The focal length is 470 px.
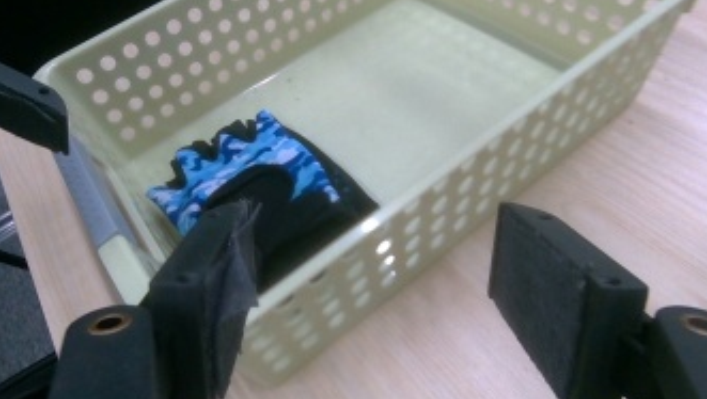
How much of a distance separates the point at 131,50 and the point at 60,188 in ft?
0.378

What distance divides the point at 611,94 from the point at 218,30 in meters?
0.234

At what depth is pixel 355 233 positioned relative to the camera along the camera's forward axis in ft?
0.524

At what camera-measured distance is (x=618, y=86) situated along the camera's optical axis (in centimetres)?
24.3

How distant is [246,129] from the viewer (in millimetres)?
286

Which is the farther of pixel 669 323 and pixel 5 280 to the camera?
pixel 5 280

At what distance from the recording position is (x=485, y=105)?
0.965 ft

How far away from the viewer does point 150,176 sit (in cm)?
30.2

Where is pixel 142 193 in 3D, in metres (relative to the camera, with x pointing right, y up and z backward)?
(-0.136, 0.004, -0.290)

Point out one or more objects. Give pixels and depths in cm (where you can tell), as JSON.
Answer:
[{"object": "glove", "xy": [253, 171], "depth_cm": 25.9}, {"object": "basket", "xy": [477, 126]}]

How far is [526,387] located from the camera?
20.2 cm

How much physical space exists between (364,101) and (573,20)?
135mm

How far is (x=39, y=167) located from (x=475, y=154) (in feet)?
1.030

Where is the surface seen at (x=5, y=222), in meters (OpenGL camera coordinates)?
(-0.919, -0.062, -1.170)

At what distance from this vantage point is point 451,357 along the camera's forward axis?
0.699ft

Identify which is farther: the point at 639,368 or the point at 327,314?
the point at 327,314

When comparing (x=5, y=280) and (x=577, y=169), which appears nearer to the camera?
(x=577, y=169)

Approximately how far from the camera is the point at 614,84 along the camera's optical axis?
23.7 cm
